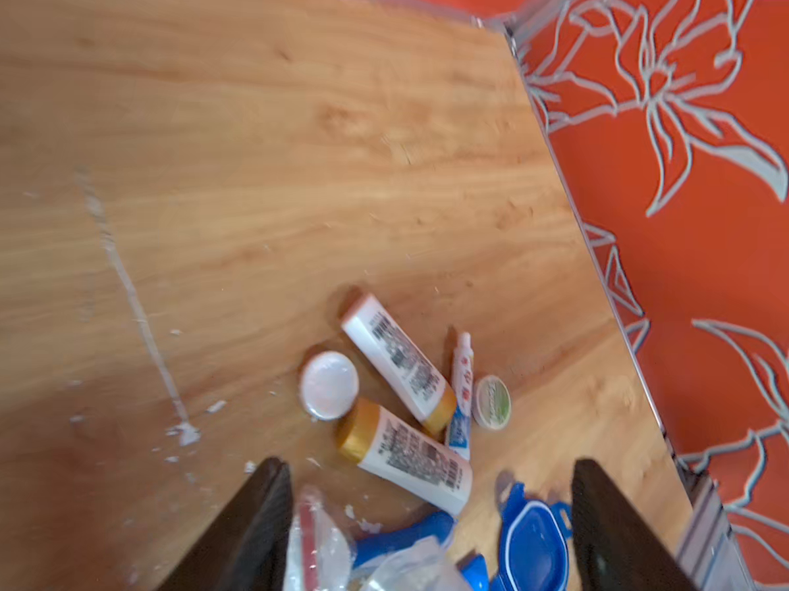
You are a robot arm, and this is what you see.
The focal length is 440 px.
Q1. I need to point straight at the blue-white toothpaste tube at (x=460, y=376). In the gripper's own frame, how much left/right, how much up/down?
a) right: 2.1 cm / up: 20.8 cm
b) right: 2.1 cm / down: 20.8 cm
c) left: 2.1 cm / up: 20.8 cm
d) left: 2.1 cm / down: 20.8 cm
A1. b

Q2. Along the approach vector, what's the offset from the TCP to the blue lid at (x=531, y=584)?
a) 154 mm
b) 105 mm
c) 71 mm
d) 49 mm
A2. a

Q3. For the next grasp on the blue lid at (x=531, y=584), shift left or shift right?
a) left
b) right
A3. b

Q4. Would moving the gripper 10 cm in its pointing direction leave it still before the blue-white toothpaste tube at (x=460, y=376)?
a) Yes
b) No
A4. a

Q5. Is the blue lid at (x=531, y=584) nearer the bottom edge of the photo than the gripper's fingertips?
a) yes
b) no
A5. a

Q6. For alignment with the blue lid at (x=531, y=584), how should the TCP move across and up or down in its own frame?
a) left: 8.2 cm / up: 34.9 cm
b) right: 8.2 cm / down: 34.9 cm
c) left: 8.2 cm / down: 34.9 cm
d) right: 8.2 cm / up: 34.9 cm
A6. b

